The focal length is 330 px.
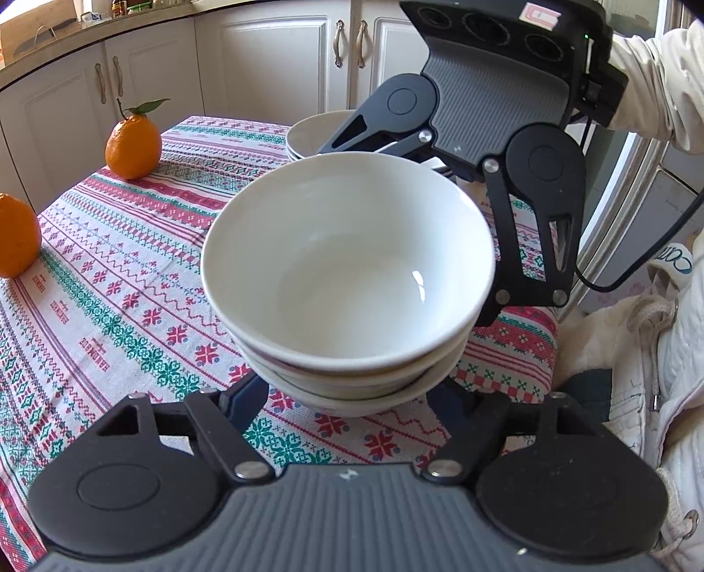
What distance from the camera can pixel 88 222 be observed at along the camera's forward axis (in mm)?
266

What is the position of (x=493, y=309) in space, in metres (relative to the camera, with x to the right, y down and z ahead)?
(0.066, 0.006, 0.141)

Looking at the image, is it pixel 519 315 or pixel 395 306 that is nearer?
pixel 395 306

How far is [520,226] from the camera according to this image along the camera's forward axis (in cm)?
27.7

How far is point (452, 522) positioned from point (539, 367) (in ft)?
0.545

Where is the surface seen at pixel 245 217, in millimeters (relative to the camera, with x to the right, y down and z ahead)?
(-44, -33, 132)

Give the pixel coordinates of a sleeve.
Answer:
(651, 88)

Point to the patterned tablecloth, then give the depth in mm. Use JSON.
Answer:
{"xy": [110, 282], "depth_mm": 211}

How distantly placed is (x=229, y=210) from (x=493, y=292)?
12.0 centimetres

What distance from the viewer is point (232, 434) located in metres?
0.072

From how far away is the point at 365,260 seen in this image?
0.153m

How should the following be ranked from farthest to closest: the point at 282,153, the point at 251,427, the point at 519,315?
the point at 282,153 → the point at 519,315 → the point at 251,427

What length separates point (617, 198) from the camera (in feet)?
1.487

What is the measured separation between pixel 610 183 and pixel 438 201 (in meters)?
0.603

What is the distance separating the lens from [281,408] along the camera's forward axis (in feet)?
0.522

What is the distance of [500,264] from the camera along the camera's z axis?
13.6cm

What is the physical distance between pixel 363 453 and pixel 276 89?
3.389 feet

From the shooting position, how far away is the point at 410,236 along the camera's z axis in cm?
14.5

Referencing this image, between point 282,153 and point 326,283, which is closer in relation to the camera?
point 326,283
